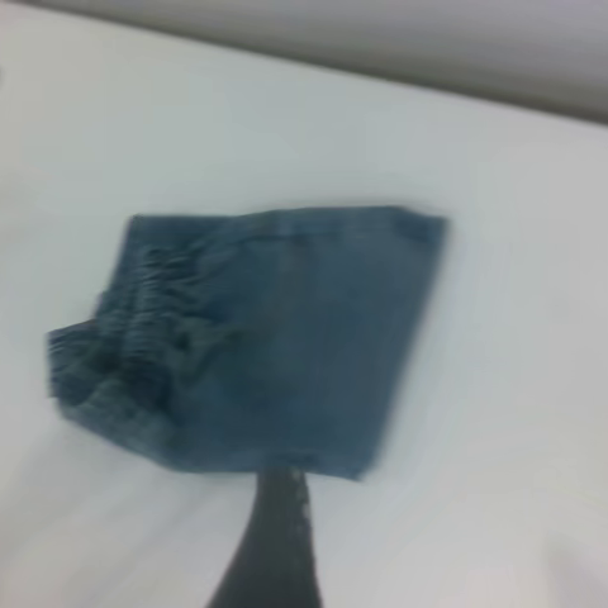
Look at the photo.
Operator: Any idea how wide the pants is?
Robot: 21 cm
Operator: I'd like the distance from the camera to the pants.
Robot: 58 cm
